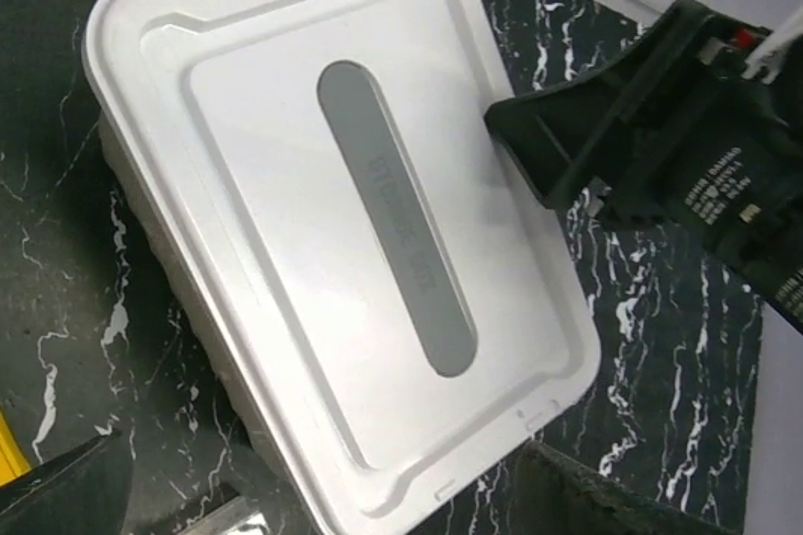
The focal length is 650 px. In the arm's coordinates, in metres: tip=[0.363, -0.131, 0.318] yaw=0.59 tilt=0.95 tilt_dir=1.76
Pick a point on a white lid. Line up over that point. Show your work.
White lid: at (249, 86)
Where the gripper would land: (99, 380)
Error right in the picture ≈ 0.040 m
Error up in the picture ≈ 0.138 m
Picture right, in the arm's axes = (cos(yaw), sin(yaw)) = (cos(0.59), sin(0.59)) = (0.831, 0.556)
Picture up, in the arm's axes = (-sin(yaw), cos(yaw)) = (-0.556, 0.831)
Move = error right * picture right + error up * picture up = 0.040 * (0.831, 0.556) + 0.138 * (-0.556, 0.831) = (-0.043, 0.137) m
Target = tip + move = (0.363, -0.131) + (-0.043, 0.137) = (0.320, 0.006) m
Distance to move = sqrt((-0.043)^2 + 0.137^2) = 0.144 m
Lined up already (within 0.02 m)? 0.144 >= 0.02, so no
